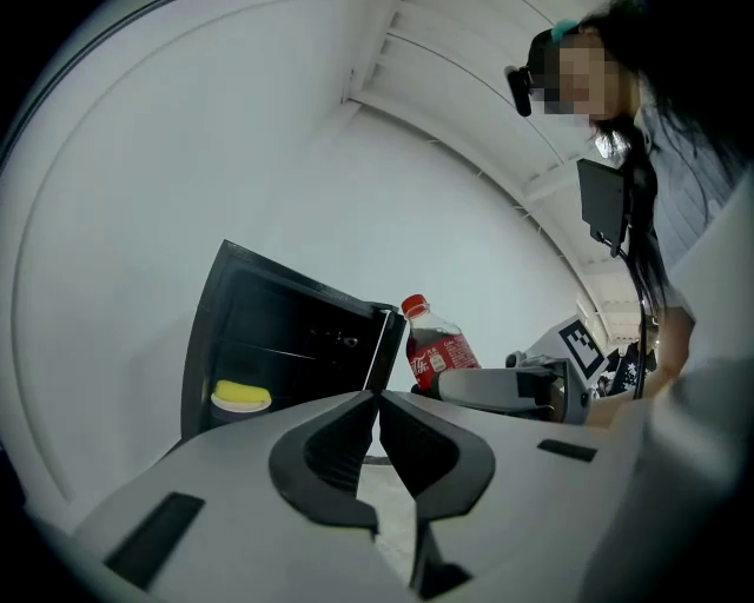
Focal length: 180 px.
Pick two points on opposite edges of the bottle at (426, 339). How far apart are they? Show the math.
Actual span ≈ 5.0 cm
Opposite edges: (407, 348), (457, 326)
Span in the image = √((457 − 407)² + (348 − 326)²) = 55 px
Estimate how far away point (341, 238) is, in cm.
102.5
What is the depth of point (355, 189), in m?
1.066
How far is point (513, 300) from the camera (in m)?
1.442
